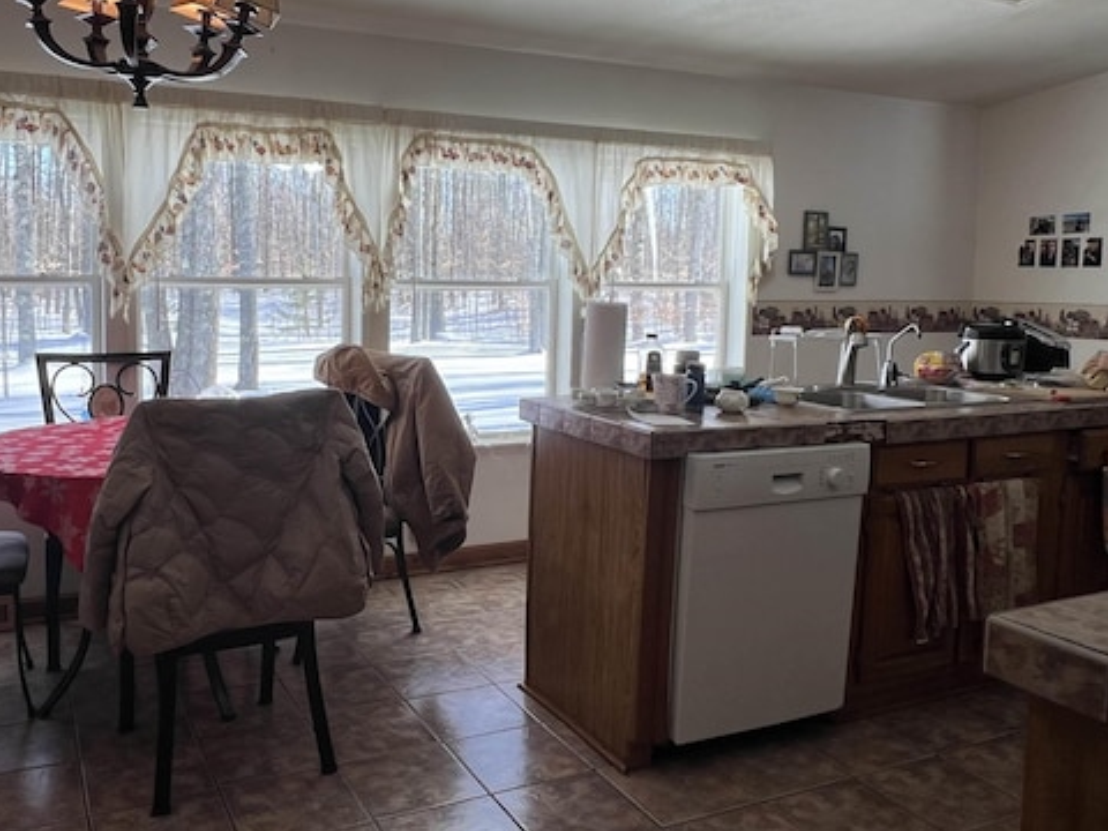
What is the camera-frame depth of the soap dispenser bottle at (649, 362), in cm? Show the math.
Edge pixels: (653, 332), (650, 393)
Actual size across the view ~ 18.4 cm
Size in pixels = sqrt((653 - 650)**2 + (393 - 332)**2) = 61 px
Focal length ~ 930 px
Distance = focal length * actual size / size in pixels = 930 * 18.4 / 61 = 280.5 cm
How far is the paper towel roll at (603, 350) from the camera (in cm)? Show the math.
Edge pixels: (605, 300), (602, 390)
Actual size across the view ~ 27.3 cm
Size in pixels = sqrt((605 - 602)**2 + (390 - 300)**2) = 90 px
Distance = focal length * actual size / size in pixels = 930 * 27.3 / 90 = 282.1 cm
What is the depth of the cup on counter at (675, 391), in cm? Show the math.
Edge pixels: (652, 392), (697, 392)
Actual size across the view ~ 12.4 cm
Size in pixels = 697 - 652 = 45 px
Distance = focal length * actual size / size in pixels = 930 * 12.4 / 45 = 256.3 cm
